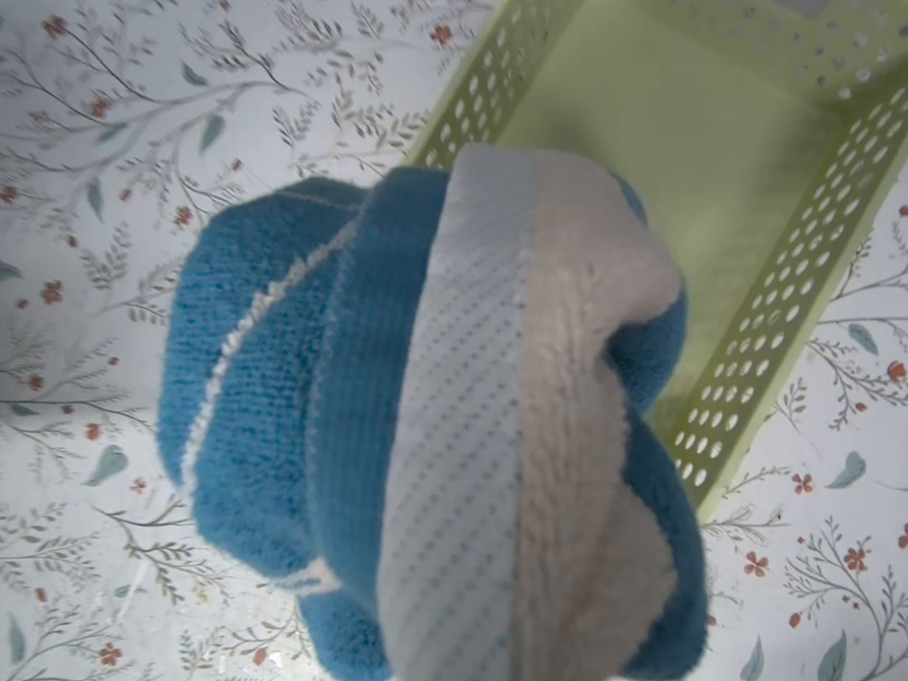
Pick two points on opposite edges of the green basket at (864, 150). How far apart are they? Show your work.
Physical size: about 21.3 cm
Opposite edges: (466, 59), (847, 267)
Size in pixels = sqrt((847 - 466)^2 + (267 - 59)^2) = 434 px
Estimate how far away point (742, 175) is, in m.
0.313
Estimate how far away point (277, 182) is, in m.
0.342
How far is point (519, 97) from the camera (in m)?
0.322
